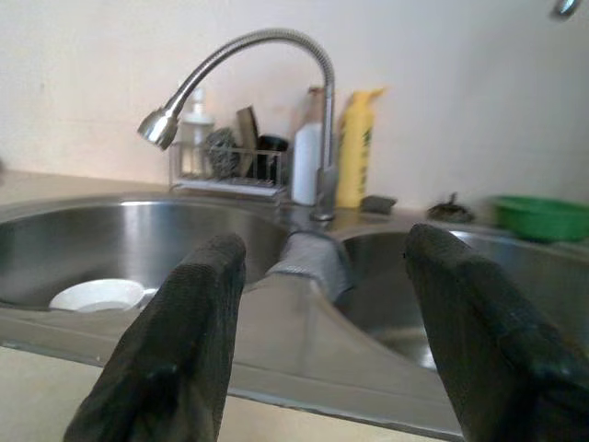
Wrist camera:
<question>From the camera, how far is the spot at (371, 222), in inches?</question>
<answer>21.5 inches</answer>
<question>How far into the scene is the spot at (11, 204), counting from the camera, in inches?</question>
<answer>19.9 inches</answer>
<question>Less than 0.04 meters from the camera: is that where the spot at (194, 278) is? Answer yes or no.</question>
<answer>No</answer>
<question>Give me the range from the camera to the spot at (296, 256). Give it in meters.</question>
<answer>0.380 meters</answer>
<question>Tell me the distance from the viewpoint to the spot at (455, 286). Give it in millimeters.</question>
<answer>72 millimeters</answer>
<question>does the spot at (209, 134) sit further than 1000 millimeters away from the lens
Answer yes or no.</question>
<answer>No</answer>
